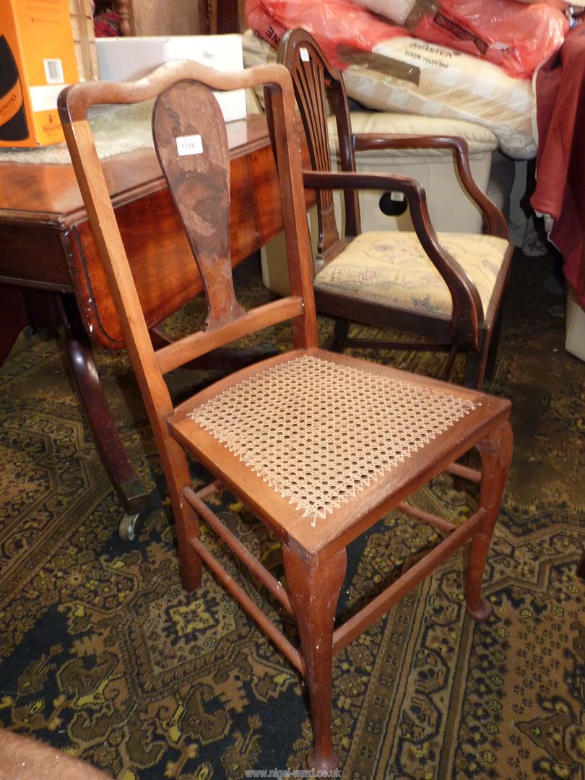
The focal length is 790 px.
Work out how far the upholstered seat cushion is from the camera's viewpoint. No need to be exact.
Answer:
165 cm.
Distance of the white cardboard box at (169, 49) from the lens? No need to be exact.
Answer:
166 cm.
For the log: distance between the upholstered seat cushion at (410, 270) and the white cardboard box at (169, 49)? No need to be exact.
Answer:
68 cm.
